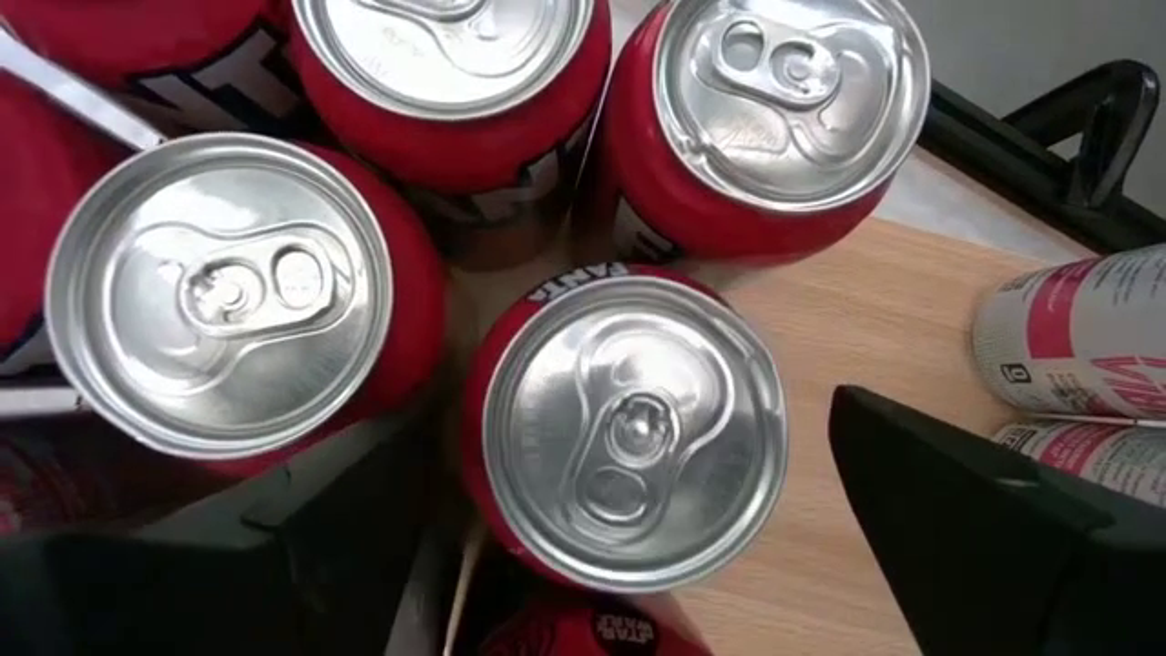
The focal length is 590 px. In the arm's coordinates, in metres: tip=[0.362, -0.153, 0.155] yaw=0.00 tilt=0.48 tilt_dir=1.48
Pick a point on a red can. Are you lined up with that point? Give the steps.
Red can: pixel (627, 429)
Going straight down, the gripper lands at: (636, 427)
Error right in the image ≈ -0.003 m
Error up in the image ≈ 0.000 m
Image right, in the arm's axes = (cos(yaw), sin(yaw)) = (cos(0.00), sin(0.00)) = (1.000, 0.000)
Image up, in the arm's axes = (-sin(yaw), cos(yaw)) = (0.000, 1.000)
Move = error right × image right + error up × image up = -0.003 × (1.000, 0.000) + 0.000 × (0.000, 1.000) = (-0.003, 0.000) m
Goal = tip + move = (0.362, -0.153) + (-0.003, 0.000) = (0.359, -0.153) m
Length of the move = √((-0.003)² + 0.000²) = 0.003 m
Lined up (within 0.02 m)? 0.003 < 0.02, so yes
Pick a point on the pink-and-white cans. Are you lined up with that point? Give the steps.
Pink-and-white cans: pixel (1075, 338)
Going straight down, the gripper lands at: (636, 427)
Error right in the image ≈ 0.157 m
Error up in the image ≈ 0.026 m
Image right, in the arm's axes = (cos(yaw), sin(yaw)) = (cos(0.00), sin(0.00)) = (1.000, 0.000)
Image up, in the arm's axes = (-sin(yaw), cos(yaw)) = (0.000, 1.000)
Move = error right × image right + error up × image up = 0.157 × (1.000, 0.000) + 0.026 × (0.000, 1.000) = (0.157, 0.026) m
Goal = tip + move = (0.362, -0.153) + (0.157, 0.026) = (0.519, -0.127) m
Length of the move = √(0.157² + 0.026²) = 0.159 m
Lined up (within 0.02 m)? 0.159 ≥ 0.02, so no
